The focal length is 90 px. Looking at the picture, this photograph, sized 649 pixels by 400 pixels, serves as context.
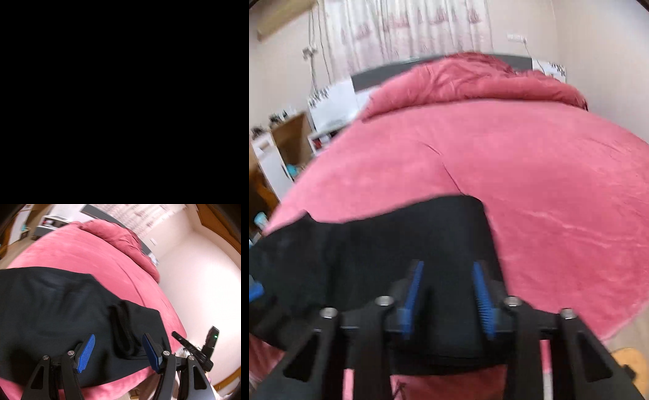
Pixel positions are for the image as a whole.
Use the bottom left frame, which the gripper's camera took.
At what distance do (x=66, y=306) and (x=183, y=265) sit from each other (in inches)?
100.45

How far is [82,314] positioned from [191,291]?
216.6cm

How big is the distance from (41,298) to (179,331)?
103.7cm

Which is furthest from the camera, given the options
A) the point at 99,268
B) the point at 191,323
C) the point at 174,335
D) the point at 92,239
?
the point at 191,323

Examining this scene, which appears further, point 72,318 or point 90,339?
point 72,318

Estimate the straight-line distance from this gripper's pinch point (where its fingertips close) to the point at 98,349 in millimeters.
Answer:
64

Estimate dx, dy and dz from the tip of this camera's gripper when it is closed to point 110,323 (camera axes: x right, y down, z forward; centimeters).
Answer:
(-1.8, 0.0, 8.3)

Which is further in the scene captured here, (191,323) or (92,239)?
(191,323)

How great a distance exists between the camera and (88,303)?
202 millimetres

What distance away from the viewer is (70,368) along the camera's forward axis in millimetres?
50

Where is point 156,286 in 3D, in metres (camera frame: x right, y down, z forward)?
(0.555, -0.317, 1.206)

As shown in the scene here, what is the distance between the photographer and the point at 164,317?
62.8 cm

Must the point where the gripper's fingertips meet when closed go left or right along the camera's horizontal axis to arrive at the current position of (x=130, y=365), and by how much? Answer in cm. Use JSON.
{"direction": "right", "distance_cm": 2.7}

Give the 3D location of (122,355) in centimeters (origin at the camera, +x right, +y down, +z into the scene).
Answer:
(1.0, 10.3, 18.1)

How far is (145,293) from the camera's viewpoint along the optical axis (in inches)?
23.75

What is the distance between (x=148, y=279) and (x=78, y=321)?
103.3 centimetres

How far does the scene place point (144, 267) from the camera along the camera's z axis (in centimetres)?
132.0

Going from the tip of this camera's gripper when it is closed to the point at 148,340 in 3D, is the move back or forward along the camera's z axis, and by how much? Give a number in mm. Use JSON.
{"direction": "back", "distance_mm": 36}

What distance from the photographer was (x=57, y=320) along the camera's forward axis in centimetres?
13.2

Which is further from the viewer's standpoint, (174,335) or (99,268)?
(99,268)

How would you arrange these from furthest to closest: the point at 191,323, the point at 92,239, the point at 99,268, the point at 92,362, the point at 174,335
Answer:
1. the point at 191,323
2. the point at 92,239
3. the point at 99,268
4. the point at 174,335
5. the point at 92,362

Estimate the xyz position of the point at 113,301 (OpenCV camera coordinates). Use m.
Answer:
(-0.012, -0.018, 0.257)

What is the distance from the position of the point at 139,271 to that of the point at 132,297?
664 millimetres

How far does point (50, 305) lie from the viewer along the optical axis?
136 millimetres

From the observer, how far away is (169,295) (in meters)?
1.92

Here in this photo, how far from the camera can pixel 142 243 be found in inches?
67.02

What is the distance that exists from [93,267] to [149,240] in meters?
2.21
